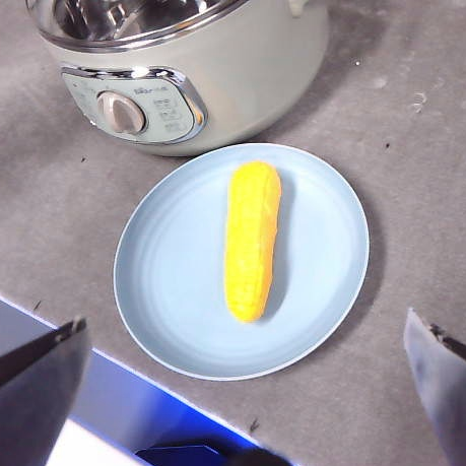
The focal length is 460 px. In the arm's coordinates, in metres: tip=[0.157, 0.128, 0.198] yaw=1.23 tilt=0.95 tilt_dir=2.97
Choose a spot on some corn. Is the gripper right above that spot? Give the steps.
Corn: pixel (254, 239)
Where the gripper would land: (315, 440)
Offset right in the image ~ -0.033 m
Offset up in the image ~ 0.133 m
Image right, in the arm's axes = (cos(yaw), sin(yaw)) = (cos(1.23), sin(1.23)) = (0.334, 0.942)
Image up, in the arm's axes = (-sin(yaw), cos(yaw)) = (-0.942, 0.334)
Move = offset right * image right + offset up * image up = -0.033 * (0.334, 0.942) + 0.133 * (-0.942, 0.334) = (-0.136, 0.013) m
Target = tip + move = (0.157, 0.128) + (-0.136, 0.013) = (0.021, 0.141) m
Distance to move = sqrt((-0.136)**2 + 0.013**2) = 0.137 m
Lined up (within 0.02 m)? 0.137 >= 0.02, so no
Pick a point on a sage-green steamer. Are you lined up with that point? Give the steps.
Sage-green steamer: pixel (254, 71)
Where the gripper would land: (315, 440)
Offset right in the image ~ -0.022 m
Offset up in the image ~ 0.251 m
Image right, in the arm's axes = (cos(yaw), sin(yaw)) = (cos(1.23), sin(1.23)) = (0.334, 0.942)
Image up, in the arm's axes = (-sin(yaw), cos(yaw)) = (-0.942, 0.334)
Move = offset right * image right + offset up * image up = -0.022 * (0.334, 0.942) + 0.251 * (-0.942, 0.334) = (-0.244, 0.063) m
Target = tip + move = (0.157, 0.128) + (-0.244, 0.063) = (-0.087, 0.191) m
Distance to move = sqrt((-0.244)**2 + 0.063**2) = 0.252 m
Lined up (within 0.02 m)? 0.252 >= 0.02, so no
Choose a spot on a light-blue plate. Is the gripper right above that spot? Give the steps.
Light-blue plate: pixel (163, 264)
Where the gripper would land: (315, 440)
Offset right in the image ~ -0.118 m
Offset up in the image ~ 0.138 m
Image right, in the arm's axes = (cos(yaw), sin(yaw)) = (cos(1.23), sin(1.23)) = (0.334, 0.942)
Image up, in the arm's axes = (-sin(yaw), cos(yaw)) = (-0.942, 0.334)
Move = offset right * image right + offset up * image up = -0.118 * (0.334, 0.942) + 0.138 * (-0.942, 0.334) = (-0.169, -0.065) m
Target = tip + move = (0.157, 0.128) + (-0.169, -0.065) = (-0.012, 0.063) m
Distance to move = sqrt((-0.169)**2 + (-0.065)**2) = 0.181 m
Lined up (within 0.02 m)? 0.181 >= 0.02, so no
